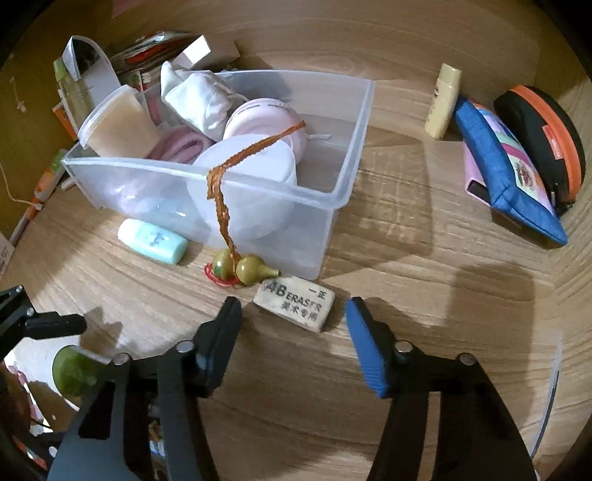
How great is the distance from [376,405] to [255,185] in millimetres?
120

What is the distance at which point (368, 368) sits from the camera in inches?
2.98

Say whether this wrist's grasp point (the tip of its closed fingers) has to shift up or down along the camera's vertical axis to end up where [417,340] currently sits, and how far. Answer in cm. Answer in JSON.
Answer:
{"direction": "down", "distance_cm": 1.8}

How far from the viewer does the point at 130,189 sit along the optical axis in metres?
0.123

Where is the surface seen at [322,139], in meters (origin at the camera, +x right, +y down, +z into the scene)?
(0.031, -0.109, 0.215)

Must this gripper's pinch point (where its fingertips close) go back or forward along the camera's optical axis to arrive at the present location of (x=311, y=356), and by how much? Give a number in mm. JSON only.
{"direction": "back", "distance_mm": 19}

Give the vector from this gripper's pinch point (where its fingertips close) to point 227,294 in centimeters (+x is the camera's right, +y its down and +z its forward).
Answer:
(-4.0, -0.7, 0.3)

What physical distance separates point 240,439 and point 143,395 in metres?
0.061

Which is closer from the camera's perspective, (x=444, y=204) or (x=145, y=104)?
(x=444, y=204)

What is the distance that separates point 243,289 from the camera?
0.133 metres

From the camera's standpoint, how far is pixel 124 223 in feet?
0.500

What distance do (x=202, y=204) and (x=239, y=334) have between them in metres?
0.072

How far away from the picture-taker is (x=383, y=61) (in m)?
0.204

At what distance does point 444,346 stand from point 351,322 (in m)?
0.066

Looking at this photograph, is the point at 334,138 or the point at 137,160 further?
the point at 334,138

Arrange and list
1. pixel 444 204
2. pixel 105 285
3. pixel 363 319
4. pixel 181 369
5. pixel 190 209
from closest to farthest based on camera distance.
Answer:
1. pixel 181 369
2. pixel 363 319
3. pixel 190 209
4. pixel 105 285
5. pixel 444 204

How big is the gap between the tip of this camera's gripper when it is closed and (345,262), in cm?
4.3

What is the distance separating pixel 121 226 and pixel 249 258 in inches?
4.93

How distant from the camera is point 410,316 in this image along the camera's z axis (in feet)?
0.386

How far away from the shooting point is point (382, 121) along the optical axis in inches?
9.67

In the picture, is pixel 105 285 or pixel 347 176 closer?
pixel 347 176

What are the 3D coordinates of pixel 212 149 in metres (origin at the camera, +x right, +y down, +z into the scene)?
(-0.051, -0.061, 0.130)

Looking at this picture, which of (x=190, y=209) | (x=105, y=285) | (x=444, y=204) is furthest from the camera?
(x=444, y=204)

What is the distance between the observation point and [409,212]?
161 millimetres

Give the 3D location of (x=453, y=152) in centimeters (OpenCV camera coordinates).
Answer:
(19.6, -11.3, 21.1)

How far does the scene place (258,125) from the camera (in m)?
0.132

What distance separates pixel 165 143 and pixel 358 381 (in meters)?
0.234
